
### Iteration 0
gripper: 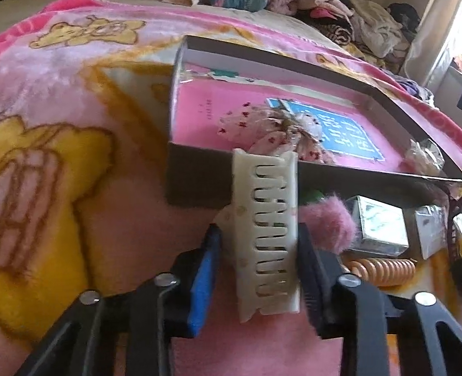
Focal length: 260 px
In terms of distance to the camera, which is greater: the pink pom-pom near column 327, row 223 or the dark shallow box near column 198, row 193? The dark shallow box
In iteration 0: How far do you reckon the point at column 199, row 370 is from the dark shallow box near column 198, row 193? 87 millimeters
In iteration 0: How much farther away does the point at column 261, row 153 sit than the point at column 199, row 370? 66 millimeters

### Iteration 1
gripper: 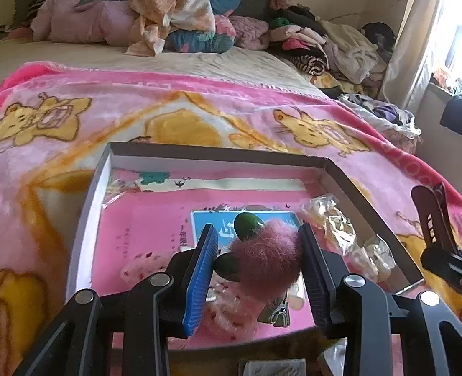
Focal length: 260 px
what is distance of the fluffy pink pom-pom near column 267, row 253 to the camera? 100 millimeters

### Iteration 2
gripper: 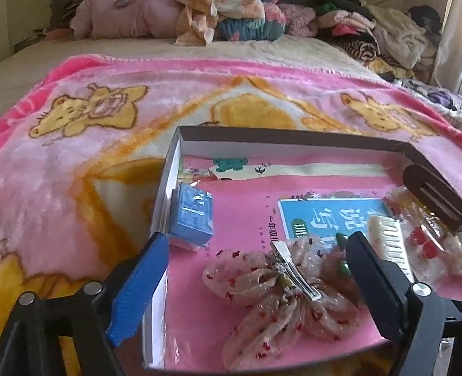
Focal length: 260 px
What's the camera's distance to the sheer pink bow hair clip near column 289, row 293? 135 millimeters
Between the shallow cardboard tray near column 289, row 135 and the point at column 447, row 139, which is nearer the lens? The shallow cardboard tray near column 289, row 135
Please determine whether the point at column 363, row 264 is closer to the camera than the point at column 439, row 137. Yep
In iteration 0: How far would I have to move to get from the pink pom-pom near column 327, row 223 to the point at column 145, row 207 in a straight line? 93 millimeters
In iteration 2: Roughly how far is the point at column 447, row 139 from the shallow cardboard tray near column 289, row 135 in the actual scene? 404 millimeters
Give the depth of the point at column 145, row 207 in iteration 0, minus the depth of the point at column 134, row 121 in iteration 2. -204 millimeters
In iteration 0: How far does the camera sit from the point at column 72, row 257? 101 millimeters
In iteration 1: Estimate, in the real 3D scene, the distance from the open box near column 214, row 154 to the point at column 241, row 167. 39 millimeters
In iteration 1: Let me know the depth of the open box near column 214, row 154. 317 millimeters
